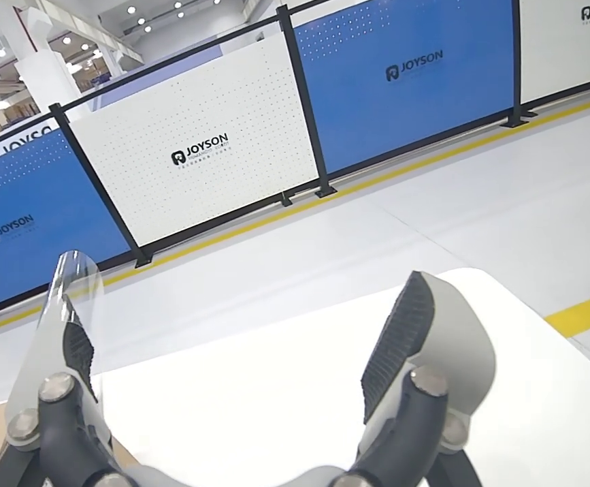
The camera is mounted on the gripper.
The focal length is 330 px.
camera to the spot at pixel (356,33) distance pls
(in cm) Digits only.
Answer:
210.2
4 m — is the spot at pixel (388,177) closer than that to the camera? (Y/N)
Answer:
Y
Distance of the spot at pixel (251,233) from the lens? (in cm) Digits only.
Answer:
226.6
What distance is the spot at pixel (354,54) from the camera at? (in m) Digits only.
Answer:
2.160
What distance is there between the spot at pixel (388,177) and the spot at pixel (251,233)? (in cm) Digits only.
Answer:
105.3
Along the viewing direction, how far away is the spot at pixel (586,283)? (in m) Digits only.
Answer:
1.221
